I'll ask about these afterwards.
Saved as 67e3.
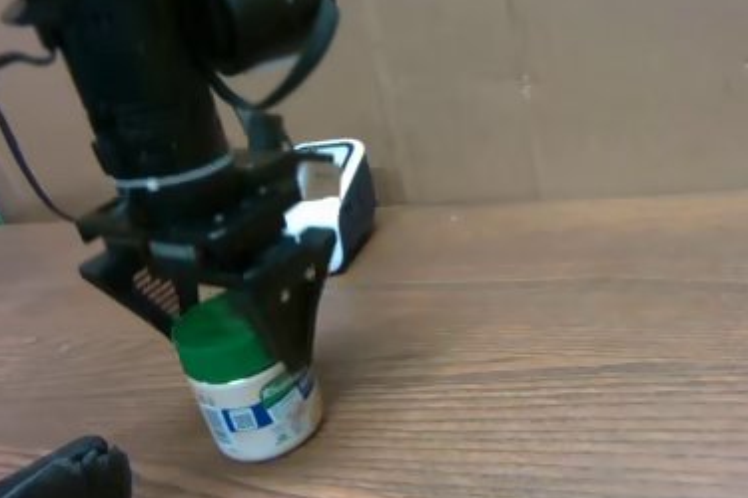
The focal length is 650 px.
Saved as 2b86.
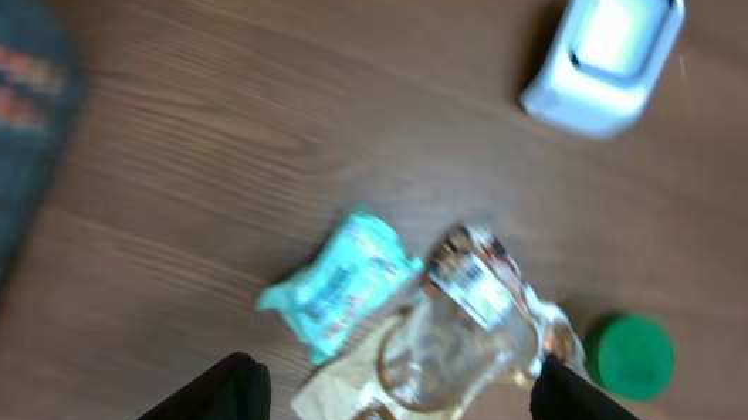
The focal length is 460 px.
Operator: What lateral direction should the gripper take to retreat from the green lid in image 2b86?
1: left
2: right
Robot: 1
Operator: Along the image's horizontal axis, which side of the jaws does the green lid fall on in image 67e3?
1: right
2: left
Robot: 2
